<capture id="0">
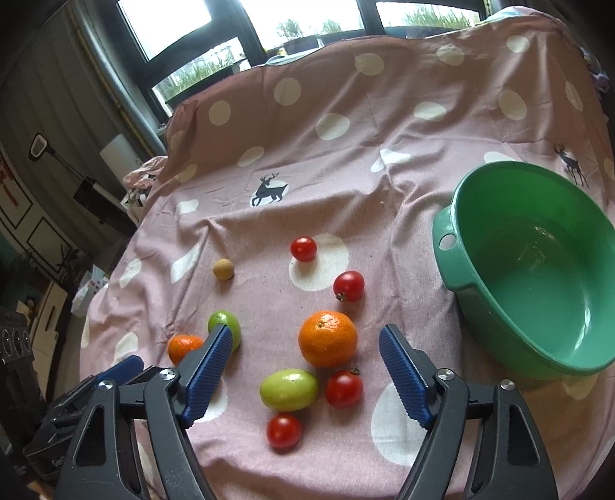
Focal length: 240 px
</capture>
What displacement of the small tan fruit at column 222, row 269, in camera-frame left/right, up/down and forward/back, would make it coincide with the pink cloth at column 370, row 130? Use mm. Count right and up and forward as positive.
[218, 249, 92]
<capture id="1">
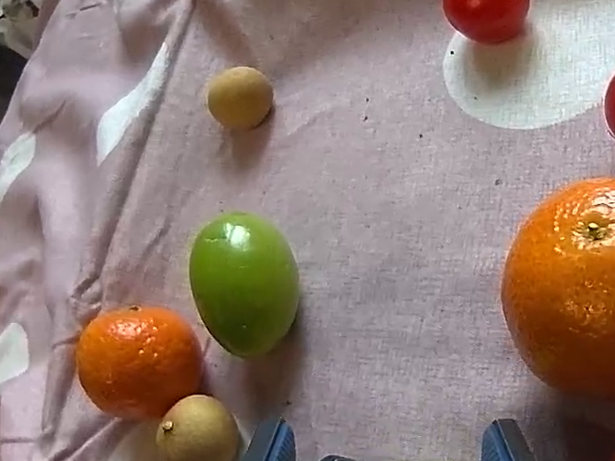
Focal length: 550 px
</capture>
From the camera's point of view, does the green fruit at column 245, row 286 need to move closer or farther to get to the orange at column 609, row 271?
closer
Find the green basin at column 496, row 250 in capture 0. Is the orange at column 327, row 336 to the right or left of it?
left
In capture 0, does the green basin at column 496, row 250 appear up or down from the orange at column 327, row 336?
up
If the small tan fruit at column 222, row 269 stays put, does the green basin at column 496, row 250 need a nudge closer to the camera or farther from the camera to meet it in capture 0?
farther
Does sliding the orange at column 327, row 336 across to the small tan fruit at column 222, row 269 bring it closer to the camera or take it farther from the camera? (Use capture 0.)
farther
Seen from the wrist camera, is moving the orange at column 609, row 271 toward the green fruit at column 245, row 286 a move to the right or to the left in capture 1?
left
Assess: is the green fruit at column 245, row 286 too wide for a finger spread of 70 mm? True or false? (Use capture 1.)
False
